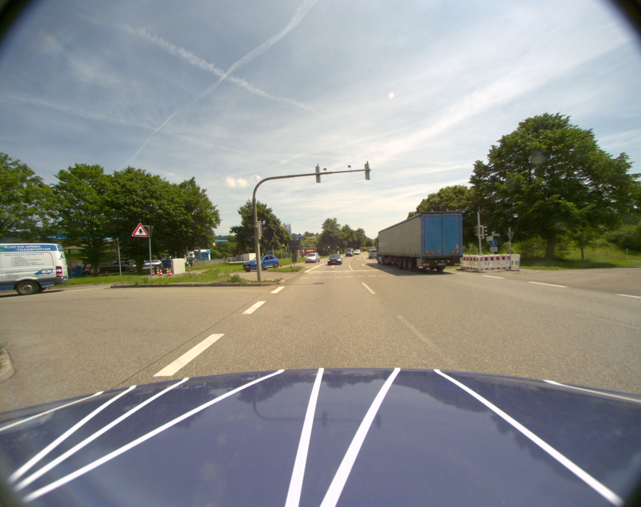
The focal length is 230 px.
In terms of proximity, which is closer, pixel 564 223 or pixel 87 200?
pixel 564 223

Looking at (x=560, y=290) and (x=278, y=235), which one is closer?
(x=560, y=290)

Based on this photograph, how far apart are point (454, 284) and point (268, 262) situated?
1821 cm

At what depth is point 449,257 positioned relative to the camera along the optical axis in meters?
13.3

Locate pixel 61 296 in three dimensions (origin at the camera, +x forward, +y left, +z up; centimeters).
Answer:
(1103, 1274, -196)

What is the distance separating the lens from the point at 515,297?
7.70m

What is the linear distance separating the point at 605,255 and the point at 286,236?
1678 inches

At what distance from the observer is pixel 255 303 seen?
7724 millimetres

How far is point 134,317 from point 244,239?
37.0m

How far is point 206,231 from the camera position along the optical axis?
27.9 meters

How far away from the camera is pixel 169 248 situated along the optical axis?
26362 mm

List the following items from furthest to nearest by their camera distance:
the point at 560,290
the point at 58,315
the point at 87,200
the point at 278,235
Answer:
the point at 278,235 → the point at 87,200 → the point at 560,290 → the point at 58,315

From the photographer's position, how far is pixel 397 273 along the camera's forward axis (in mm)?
16820

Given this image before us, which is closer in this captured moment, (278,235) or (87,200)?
(87,200)

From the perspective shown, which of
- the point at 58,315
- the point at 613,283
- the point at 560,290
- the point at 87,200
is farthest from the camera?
the point at 87,200

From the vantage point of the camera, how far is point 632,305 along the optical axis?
634cm

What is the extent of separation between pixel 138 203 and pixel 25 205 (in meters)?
7.11

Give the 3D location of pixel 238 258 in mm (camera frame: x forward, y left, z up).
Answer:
(74355, 27573, -786)

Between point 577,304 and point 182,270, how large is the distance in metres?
27.7

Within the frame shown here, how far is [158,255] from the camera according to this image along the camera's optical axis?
26005mm

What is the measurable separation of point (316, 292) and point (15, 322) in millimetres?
9245

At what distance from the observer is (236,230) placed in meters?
41.9

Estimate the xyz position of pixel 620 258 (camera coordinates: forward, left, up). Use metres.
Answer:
(24.05, -31.86, -0.24)
